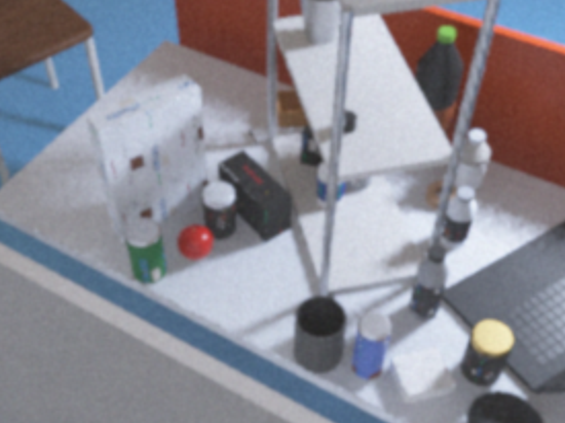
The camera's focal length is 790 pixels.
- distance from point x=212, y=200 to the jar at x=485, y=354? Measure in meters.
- 0.56 meters.
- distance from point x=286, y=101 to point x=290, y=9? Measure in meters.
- 0.21 meters.
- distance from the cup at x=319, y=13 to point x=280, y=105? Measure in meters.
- 0.44 meters.
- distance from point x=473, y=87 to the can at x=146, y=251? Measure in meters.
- 0.63 meters.
